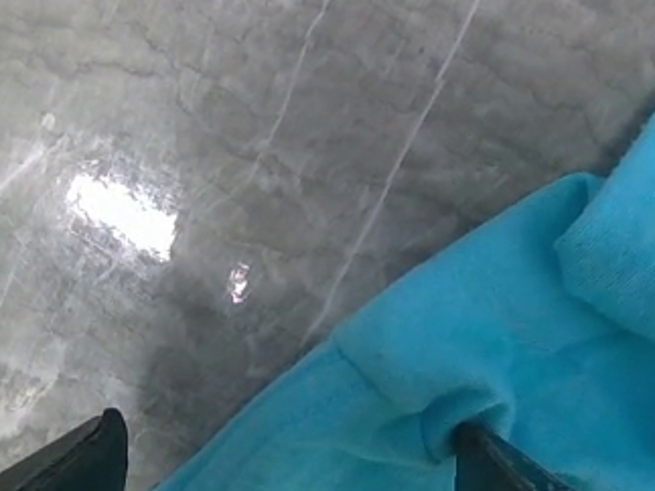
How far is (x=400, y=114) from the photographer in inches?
5.57

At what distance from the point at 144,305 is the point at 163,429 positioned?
27mm

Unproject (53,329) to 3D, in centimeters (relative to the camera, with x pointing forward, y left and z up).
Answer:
(15.6, 5.4, -1.7)

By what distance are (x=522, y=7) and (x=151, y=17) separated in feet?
0.204

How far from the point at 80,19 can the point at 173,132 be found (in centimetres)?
2.4

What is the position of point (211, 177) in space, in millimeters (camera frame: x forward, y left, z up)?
(146, 21, 12)

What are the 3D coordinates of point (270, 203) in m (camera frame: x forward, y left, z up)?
(0.147, 0.010, 0.007)

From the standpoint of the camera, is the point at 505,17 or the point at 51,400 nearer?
the point at 505,17

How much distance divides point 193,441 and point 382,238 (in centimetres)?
5.7

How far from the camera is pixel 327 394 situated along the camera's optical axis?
5.71 inches

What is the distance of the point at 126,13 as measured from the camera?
0.460 feet

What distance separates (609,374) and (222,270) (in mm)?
74

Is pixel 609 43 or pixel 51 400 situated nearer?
pixel 609 43

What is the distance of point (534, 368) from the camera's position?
14.5cm

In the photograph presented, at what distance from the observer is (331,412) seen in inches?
5.72

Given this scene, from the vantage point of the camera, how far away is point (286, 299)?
0.151 m

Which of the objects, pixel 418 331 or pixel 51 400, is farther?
pixel 51 400

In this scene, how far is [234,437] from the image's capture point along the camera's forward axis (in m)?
0.155

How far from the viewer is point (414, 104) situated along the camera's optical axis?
0.462 ft

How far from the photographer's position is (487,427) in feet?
0.467
